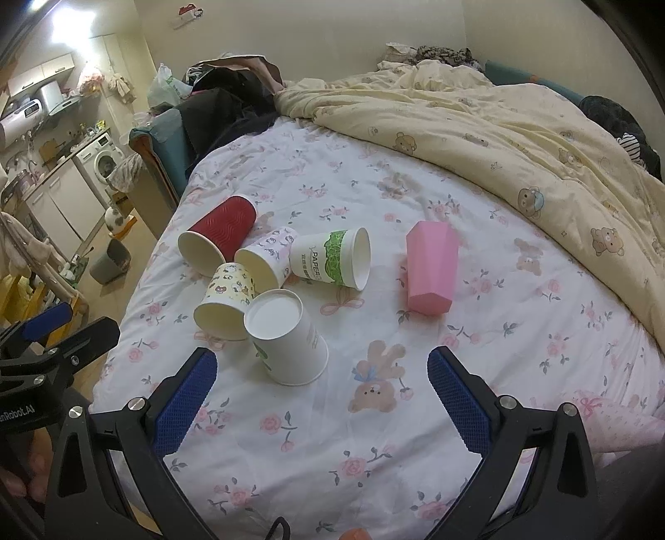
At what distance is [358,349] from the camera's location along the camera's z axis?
0.25 m

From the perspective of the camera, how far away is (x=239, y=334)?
0.28 metres

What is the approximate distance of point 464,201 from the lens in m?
0.36

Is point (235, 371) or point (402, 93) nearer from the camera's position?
point (235, 371)

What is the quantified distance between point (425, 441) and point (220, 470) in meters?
0.19

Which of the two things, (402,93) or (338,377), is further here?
(402,93)

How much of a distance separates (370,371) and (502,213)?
1.060ft

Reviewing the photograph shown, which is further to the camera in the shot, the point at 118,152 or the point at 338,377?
the point at 118,152

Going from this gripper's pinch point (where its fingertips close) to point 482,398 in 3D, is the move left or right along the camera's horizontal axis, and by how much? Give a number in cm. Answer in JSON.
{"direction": "right", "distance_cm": 5.4}

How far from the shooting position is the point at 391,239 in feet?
1.15

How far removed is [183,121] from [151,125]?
131 millimetres

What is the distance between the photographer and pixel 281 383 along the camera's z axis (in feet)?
0.79

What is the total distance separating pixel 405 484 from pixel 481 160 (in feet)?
1.53

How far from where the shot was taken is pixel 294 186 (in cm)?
47.7

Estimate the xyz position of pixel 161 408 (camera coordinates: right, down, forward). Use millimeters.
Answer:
(-53, 44, 64)

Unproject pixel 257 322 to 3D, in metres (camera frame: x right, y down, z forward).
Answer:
(-0.054, 0.038, 0.205)

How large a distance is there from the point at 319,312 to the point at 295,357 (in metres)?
0.09

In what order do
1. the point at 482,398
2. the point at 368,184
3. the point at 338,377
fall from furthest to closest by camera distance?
the point at 368,184, the point at 338,377, the point at 482,398

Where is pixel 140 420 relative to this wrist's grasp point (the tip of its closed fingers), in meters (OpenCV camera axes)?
(-0.059, 0.009, -0.073)

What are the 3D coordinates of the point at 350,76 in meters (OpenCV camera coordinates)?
(0.155, -1.077, 1.062)

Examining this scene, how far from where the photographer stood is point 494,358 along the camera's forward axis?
20.7 centimetres

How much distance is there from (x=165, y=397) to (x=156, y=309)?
313 mm

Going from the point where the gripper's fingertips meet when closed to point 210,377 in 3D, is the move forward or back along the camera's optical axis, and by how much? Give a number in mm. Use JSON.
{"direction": "back", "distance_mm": 28}

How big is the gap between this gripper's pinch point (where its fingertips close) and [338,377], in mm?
125

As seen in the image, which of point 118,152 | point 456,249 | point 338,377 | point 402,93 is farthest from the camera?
point 118,152

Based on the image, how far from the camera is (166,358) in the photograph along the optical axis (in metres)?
0.27

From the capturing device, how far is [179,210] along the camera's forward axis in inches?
18.52
